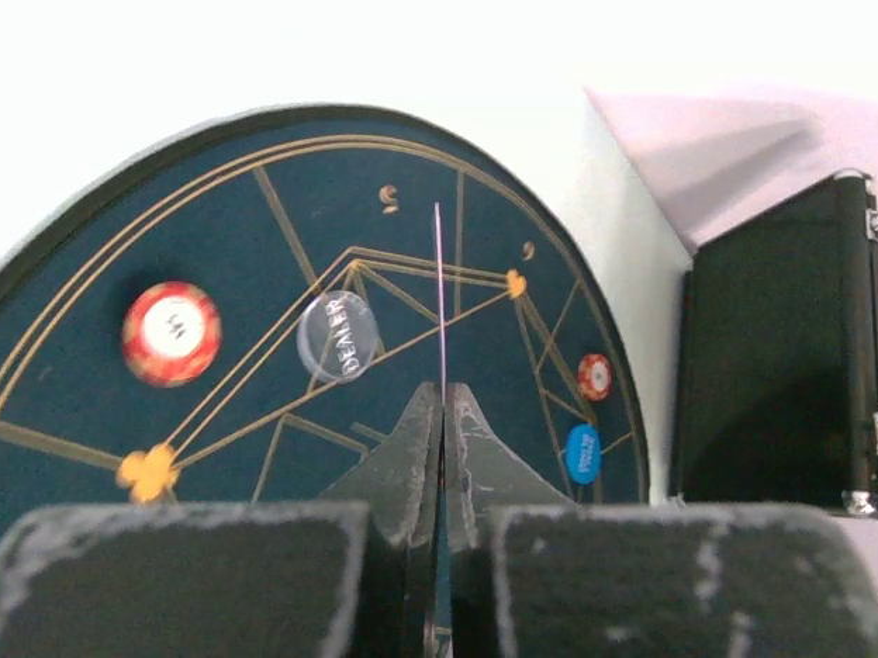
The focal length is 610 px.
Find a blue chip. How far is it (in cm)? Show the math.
Position in the image: (583, 446)
Edge pixels: (583, 423), (583, 484)
Size in the image = 484 - 423 = 61 px
Real size ~ 5.2 cm
Depth = focal length * real size / size in the image = 610 * 5.2 / 61 = 52.0 cm
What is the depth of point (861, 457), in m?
0.446
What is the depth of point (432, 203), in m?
0.411
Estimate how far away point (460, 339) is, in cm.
42.1
